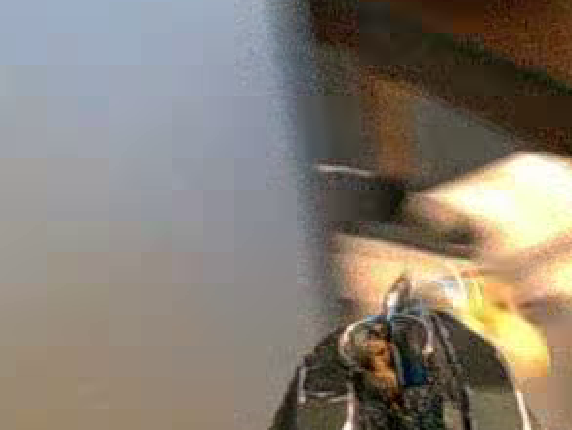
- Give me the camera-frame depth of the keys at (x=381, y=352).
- Approx. 8.9 cm
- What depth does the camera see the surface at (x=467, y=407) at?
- Approx. 7.8 cm
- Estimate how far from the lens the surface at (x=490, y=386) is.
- Approx. 8.0 cm
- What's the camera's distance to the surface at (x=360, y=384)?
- Approx. 8.6 cm
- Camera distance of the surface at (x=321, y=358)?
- Approx. 9.1 cm
